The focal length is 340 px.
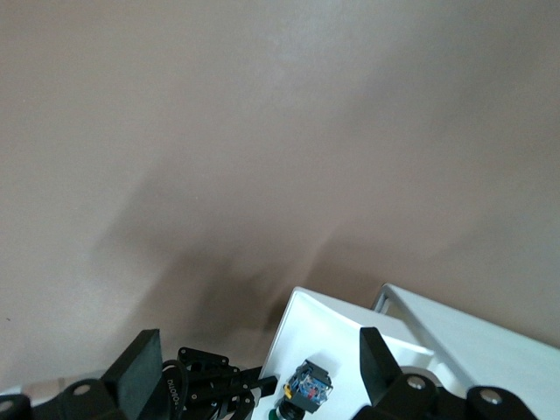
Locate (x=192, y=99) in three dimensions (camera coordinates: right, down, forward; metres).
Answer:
(-0.107, -0.133, 0.402)

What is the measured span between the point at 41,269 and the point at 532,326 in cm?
67.4

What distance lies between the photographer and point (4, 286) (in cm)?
43.7

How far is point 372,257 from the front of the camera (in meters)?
0.447

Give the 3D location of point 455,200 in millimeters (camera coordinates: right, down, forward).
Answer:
(225, -14, 437)

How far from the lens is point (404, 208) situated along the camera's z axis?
0.436 meters

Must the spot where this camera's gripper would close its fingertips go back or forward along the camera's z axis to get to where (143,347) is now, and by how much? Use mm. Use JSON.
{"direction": "back", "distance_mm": 33}

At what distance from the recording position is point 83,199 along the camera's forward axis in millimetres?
420

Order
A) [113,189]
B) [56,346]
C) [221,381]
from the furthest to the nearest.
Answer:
[56,346], [113,189], [221,381]

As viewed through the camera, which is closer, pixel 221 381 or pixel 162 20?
pixel 221 381

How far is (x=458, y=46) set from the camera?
1.313 ft

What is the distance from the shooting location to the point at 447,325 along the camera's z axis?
0.370m

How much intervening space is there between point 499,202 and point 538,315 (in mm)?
180

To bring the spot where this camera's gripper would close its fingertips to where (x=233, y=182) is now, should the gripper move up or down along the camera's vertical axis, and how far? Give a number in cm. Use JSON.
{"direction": "up", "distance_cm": 9.6}

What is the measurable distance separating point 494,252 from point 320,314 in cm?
28.5

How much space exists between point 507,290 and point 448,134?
234 mm

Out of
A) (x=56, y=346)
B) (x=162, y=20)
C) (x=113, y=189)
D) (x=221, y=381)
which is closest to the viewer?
(x=221, y=381)

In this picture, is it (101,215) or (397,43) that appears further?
(101,215)

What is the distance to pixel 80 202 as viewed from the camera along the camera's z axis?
1.378 feet

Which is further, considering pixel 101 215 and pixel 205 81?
pixel 101 215

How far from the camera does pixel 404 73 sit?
40.4cm

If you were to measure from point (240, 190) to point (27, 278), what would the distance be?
0.989 feet

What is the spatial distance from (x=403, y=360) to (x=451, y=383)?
0.048 m

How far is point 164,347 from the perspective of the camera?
46.0 centimetres

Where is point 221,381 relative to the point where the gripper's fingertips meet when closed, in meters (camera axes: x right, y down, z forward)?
(-0.043, 0.092, 0.136)

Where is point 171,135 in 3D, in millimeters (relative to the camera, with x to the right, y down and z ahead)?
(-133, -92, 409)

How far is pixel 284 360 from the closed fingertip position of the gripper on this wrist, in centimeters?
18.4
